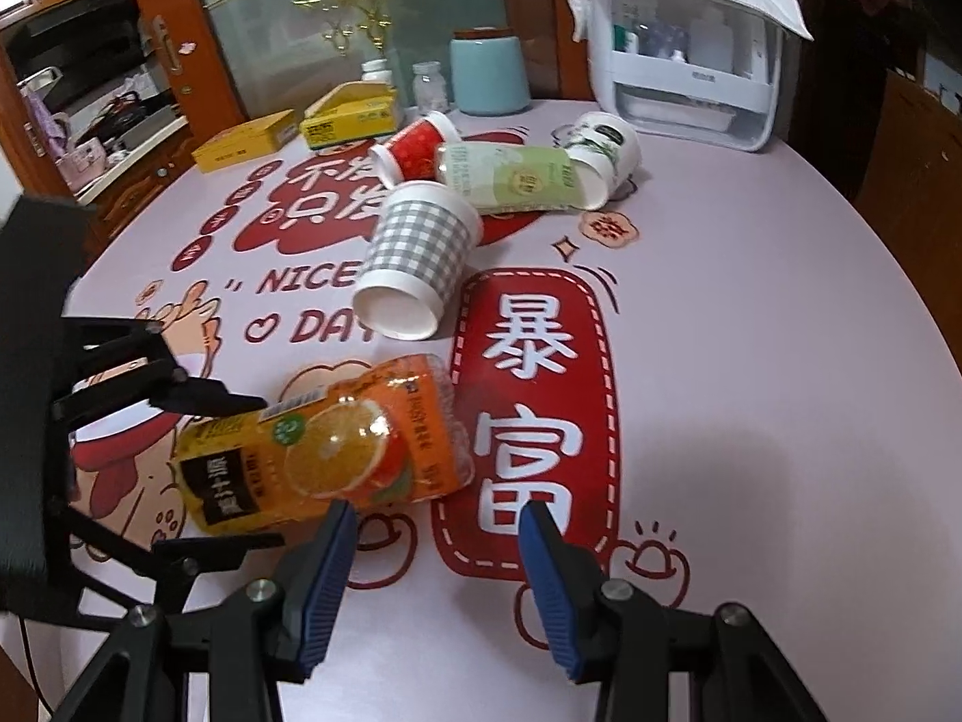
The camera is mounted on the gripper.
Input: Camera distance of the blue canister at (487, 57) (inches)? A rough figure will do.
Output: approx. 16 in
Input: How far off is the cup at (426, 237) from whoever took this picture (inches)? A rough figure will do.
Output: approx. 9 in
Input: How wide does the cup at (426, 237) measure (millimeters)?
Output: approx. 59 mm
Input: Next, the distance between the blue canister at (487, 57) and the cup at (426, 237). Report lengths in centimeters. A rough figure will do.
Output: approx. 42 cm
